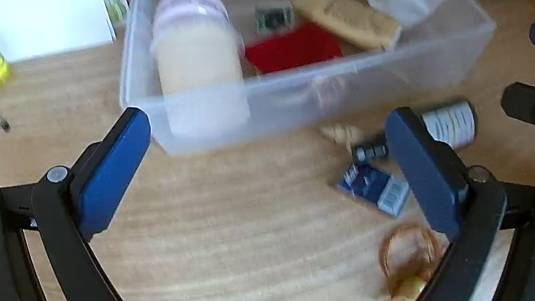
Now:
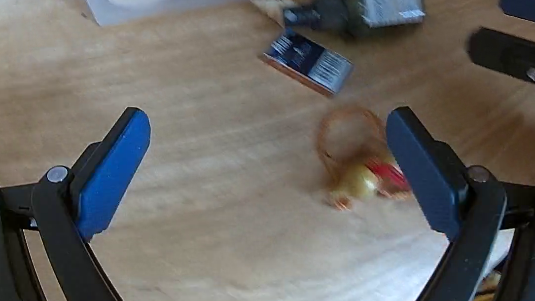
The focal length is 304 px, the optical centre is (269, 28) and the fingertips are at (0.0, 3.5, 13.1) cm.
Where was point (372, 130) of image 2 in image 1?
[426, 243]
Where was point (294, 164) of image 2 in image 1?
[362, 277]
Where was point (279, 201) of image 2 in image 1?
out of view
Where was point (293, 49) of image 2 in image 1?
[362, 179]
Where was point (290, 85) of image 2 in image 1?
[357, 210]
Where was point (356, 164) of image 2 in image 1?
[412, 275]
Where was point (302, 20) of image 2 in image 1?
[371, 157]
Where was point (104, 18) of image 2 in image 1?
[173, 148]
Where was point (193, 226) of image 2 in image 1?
out of view
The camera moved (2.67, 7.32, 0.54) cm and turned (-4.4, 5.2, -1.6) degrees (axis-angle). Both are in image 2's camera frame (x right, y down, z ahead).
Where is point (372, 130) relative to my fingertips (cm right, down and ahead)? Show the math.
In image 1: (426, 243)
Lens distortion: too large to triangulate
Depth ≈ 15.6 cm
Right of the camera ≈ 5.8 cm
Down from the camera ≈ 5.7 cm
Offset = (right, down, depth) - fingertips = (5.8, 5.7, 15.6) - (0.0, 3.5, 13.1) = (5.8, 2.2, 2.5) cm
Between the fingers? no
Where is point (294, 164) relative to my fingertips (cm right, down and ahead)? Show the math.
In image 1: (362, 277)
Lens distortion: too large to triangulate
Depth ≈ 14.0 cm
Right of the camera ≈ 1.3 cm
Down from the camera ≈ 6.7 cm
Offset = (right, down, depth) - fingertips = (1.3, 6.7, 14.0) - (0.0, 3.5, 13.1) = (1.3, 3.2, 0.9) cm
Between the fingers? no
